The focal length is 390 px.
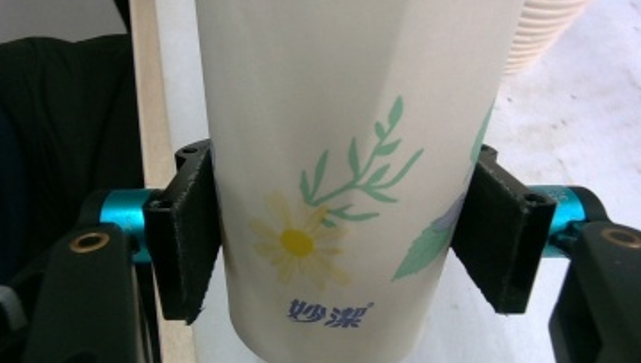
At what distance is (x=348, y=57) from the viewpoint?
61 mm

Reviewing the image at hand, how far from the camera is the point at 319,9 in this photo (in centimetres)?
5.8

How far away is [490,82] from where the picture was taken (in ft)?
0.235

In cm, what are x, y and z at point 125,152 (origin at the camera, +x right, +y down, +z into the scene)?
(-16.0, -2.4, 30.9)

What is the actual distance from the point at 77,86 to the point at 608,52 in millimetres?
382

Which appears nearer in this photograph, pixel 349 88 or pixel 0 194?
pixel 349 88

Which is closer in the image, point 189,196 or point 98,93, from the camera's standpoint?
point 189,196

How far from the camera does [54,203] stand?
0.954 feet

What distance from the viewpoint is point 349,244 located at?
0.078 m

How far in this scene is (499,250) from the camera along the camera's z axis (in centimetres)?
8.2

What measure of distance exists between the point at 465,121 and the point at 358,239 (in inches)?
1.18

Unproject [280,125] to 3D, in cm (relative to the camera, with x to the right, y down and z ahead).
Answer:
(-0.7, -1.0, 6.8)

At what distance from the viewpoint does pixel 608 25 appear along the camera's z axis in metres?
0.247

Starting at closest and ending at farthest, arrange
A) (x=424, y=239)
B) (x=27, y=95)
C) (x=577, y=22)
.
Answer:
(x=424, y=239), (x=577, y=22), (x=27, y=95)

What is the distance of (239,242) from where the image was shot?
8.7 cm

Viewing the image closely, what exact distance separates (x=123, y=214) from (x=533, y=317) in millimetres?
172

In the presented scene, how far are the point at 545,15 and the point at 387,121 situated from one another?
0.548 feet

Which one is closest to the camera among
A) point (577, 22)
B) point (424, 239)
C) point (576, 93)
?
point (424, 239)

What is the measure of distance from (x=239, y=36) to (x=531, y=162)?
185 millimetres

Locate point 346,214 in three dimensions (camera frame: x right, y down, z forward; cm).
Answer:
(0.5, 0.6, 7.5)

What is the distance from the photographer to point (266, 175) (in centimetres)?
7.3

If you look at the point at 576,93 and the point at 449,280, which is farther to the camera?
the point at 576,93
